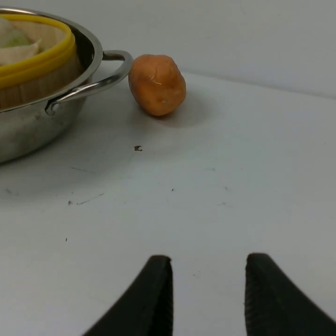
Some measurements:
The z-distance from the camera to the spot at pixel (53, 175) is 0.396 m.
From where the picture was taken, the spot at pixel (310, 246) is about 0.332 m away.
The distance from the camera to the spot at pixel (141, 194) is 0.377 m.
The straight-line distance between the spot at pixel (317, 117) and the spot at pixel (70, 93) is 0.293 m.
